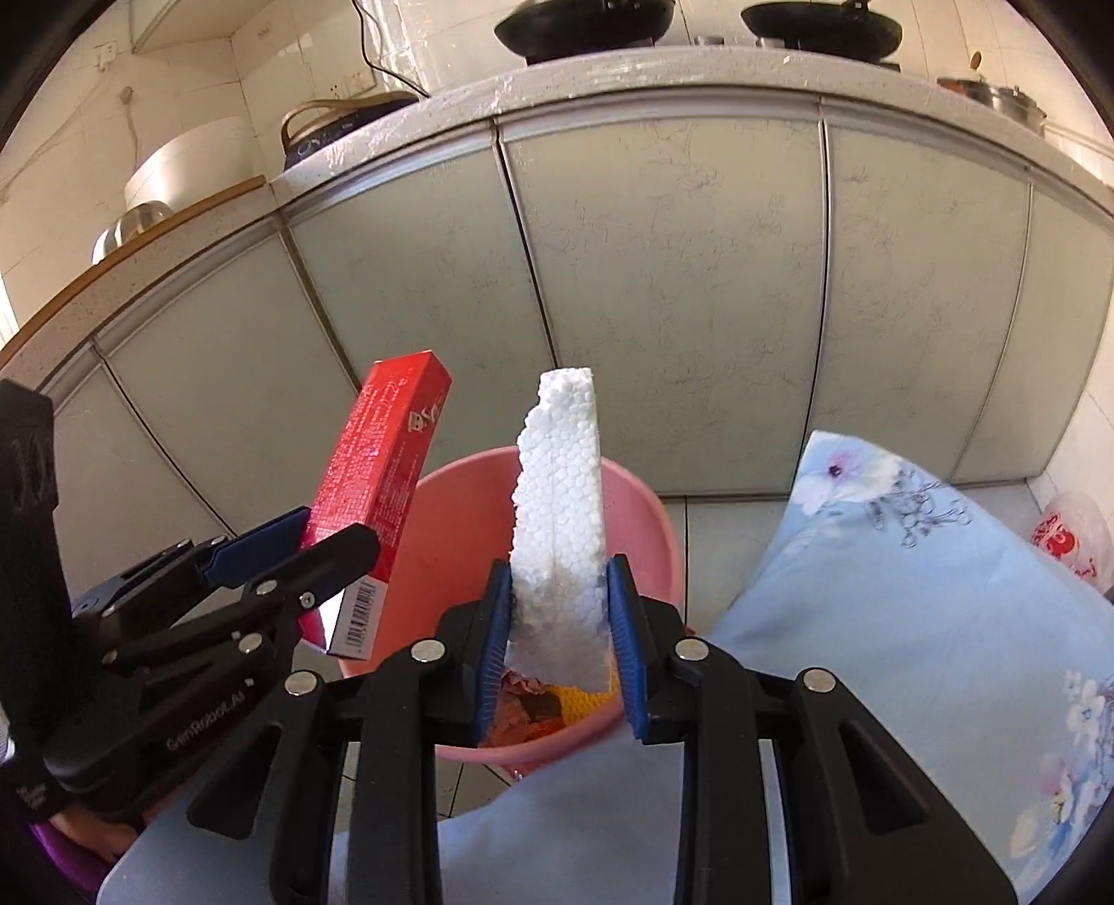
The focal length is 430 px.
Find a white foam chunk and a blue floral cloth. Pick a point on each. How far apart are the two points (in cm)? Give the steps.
White foam chunk: at (560, 516), depth ≈ 12.8 cm
Blue floral cloth: at (906, 591), depth ≈ 17.7 cm
Gap in the image plane ≈ 20.6 cm
Depth gap = 17.7 - 12.8 = 4.9 cm
Distance = √(gap in the image plane² + depth gap²) = √(20.6² + 4.9²) = 21.2 cm
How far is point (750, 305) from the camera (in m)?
0.512
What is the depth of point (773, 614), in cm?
19.5
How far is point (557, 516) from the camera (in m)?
0.128
